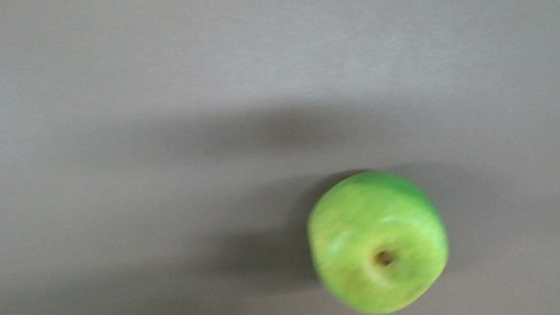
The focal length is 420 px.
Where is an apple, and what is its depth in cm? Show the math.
Pixel: (380, 243)
Endpoints: (336, 183), (415, 301)
Size in the image = √((415 - 336)² + (301 - 183)²) = 142 px
Physical size ≈ 8.0 cm
Depth = focal length × physical size / size in the image = 420 × 8.0 / 142 = 23.7 cm
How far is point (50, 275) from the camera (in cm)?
29.3
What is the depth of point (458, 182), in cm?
28.7
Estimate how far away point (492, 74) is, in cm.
27.4
